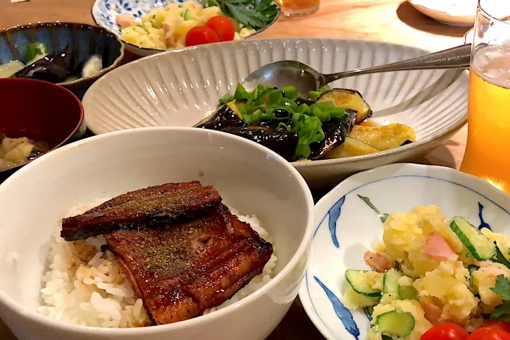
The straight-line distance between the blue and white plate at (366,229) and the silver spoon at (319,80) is 154 millimetres.
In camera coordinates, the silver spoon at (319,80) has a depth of 513 millimetres.
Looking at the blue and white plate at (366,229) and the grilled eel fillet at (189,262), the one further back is the blue and white plate.
